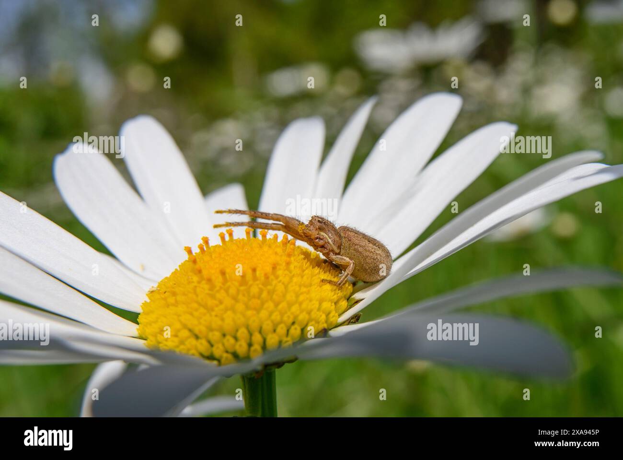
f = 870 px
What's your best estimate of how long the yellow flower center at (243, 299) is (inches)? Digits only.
0.5
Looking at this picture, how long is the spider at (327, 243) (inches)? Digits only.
0.5
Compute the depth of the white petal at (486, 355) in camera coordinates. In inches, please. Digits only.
1.6
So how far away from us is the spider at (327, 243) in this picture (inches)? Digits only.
2.4
